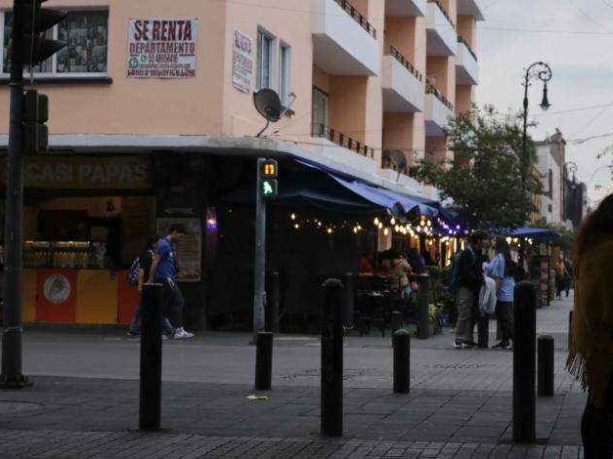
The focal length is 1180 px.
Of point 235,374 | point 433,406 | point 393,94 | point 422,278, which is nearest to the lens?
point 433,406

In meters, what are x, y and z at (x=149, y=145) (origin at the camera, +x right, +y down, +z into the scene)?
(-2.68, -1.44, 20.36)

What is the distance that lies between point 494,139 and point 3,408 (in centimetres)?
2600

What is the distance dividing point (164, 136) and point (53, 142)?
6.28ft

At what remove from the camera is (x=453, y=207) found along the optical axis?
32.8 metres

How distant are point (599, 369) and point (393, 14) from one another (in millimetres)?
30091

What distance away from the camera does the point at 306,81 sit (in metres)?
24.9

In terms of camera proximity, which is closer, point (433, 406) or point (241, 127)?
point (433, 406)

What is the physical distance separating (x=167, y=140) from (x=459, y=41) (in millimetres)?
25131

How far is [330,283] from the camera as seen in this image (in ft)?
27.5

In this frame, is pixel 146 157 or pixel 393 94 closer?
pixel 146 157

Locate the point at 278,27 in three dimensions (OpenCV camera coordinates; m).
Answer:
(-0.55, -3.91, 22.99)

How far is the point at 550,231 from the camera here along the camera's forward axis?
3779 cm

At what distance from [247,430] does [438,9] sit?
31042 millimetres

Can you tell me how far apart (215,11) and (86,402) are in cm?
1148

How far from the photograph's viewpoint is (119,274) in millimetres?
21641

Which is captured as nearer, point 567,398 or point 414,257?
point 567,398

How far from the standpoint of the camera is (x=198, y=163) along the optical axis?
68.9 feet

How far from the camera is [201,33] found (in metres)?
20.5

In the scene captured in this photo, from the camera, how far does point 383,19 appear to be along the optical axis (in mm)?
32841

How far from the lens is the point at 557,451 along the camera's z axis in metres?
7.60

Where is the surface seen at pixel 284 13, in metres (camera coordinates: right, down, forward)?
(-0.42, -4.27, 23.39)

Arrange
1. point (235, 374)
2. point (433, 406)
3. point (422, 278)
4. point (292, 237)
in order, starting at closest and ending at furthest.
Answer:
point (433, 406) < point (235, 374) < point (422, 278) < point (292, 237)
